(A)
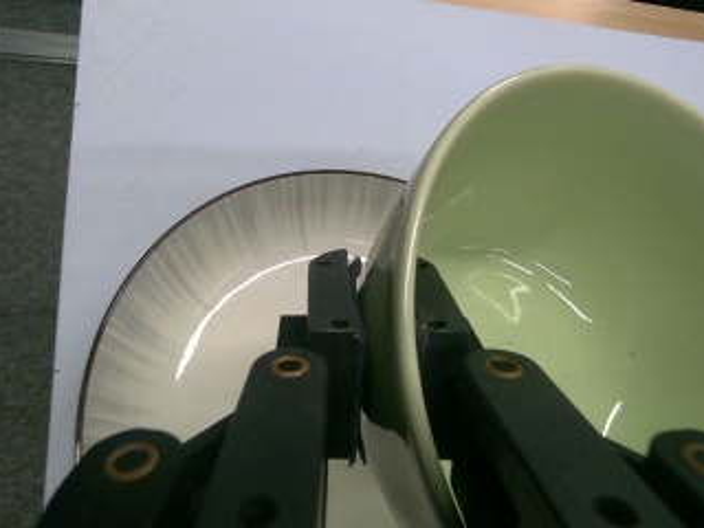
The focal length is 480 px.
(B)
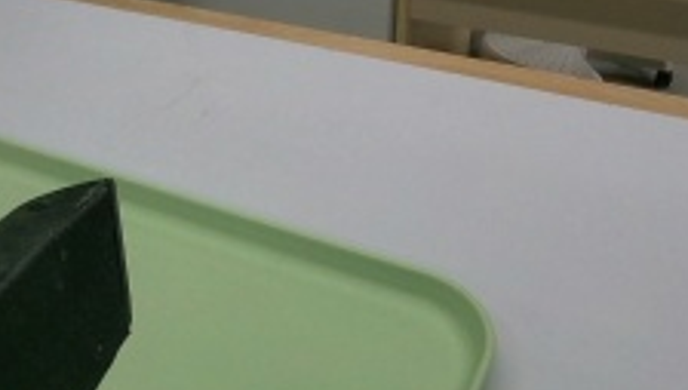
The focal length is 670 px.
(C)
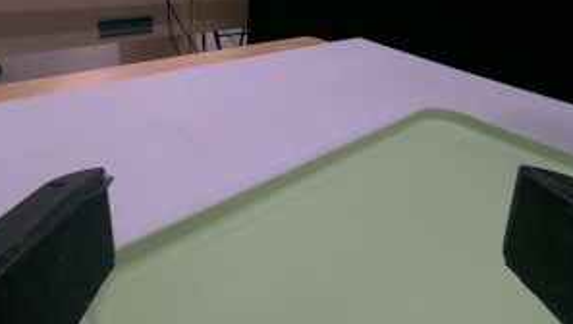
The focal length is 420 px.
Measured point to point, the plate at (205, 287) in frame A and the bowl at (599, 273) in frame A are 5.6 inches apart.
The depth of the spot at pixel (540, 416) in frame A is 2.4 inches.
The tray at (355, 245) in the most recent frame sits 9.5 inches from the camera.
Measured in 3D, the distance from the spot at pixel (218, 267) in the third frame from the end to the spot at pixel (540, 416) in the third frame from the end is 5.3 inches.
